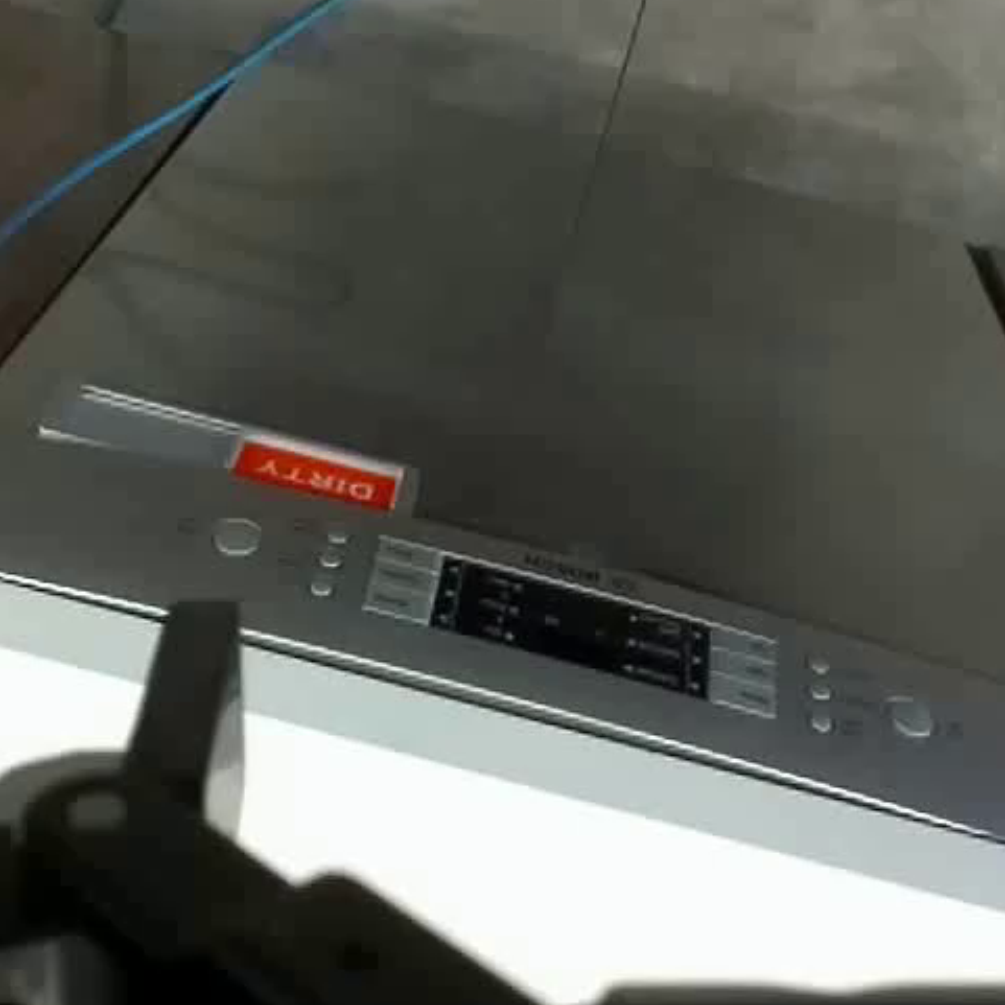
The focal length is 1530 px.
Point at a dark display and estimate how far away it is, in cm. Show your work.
Location: (515, 611)
Endpoints: (437, 590), (706, 661)
Span in pixels = √((706 - 437)² + (661 - 590)²) = 278 px
True span ≈ 11.8 cm
Distance from the camera = focal length · true span / span in pixels = 1530 · 11.8 / 278 = 64.9 cm
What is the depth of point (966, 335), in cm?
102.7
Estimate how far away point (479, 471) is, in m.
0.760
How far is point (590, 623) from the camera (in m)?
0.658
